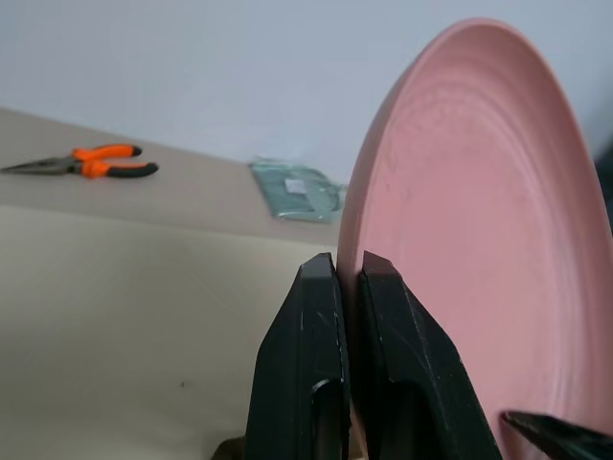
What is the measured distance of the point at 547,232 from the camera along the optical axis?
8.22 inches

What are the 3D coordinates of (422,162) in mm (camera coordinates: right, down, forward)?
(43, -26, 142)

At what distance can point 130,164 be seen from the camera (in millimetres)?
461

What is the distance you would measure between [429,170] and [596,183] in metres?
0.131

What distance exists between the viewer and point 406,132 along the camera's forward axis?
0.442ft

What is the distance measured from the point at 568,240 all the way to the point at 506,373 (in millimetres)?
92

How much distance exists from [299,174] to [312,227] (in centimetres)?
11.4

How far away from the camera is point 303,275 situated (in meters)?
0.079

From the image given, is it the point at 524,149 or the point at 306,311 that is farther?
the point at 524,149

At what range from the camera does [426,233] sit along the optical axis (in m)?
0.142

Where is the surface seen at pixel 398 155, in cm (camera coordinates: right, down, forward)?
(3.2, -2.7, 13.2)

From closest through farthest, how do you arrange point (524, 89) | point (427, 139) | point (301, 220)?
point (427, 139) < point (524, 89) < point (301, 220)

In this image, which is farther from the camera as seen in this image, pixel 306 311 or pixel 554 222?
pixel 554 222

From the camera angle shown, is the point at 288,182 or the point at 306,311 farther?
the point at 288,182

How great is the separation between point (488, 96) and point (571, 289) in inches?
4.82

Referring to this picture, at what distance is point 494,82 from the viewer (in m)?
0.167

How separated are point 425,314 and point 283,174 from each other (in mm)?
558

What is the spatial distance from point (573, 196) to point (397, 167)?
14.0 cm

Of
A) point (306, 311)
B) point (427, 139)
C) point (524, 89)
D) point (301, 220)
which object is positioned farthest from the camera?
point (301, 220)

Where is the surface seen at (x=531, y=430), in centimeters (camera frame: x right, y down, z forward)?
(9.0, 8.0, 15.2)

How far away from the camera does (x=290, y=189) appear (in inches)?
23.12

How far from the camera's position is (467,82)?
157 mm

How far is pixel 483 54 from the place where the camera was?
0.154m
